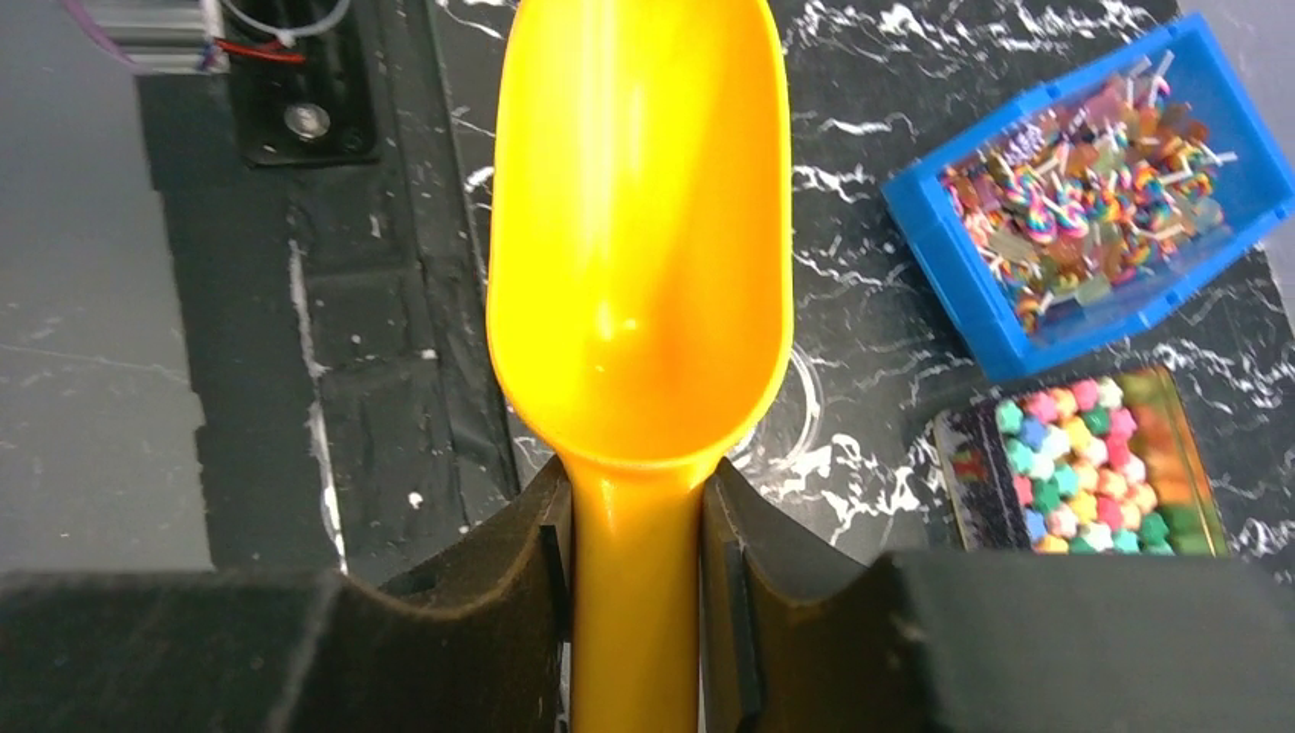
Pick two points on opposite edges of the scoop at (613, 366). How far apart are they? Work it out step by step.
Actual span ≈ 5.4 cm
Edges: (494, 366), (784, 366)
Span in pixels = 784 - 494 = 290 px
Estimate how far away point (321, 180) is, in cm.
36.1
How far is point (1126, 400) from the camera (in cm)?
49.1
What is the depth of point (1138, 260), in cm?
45.4
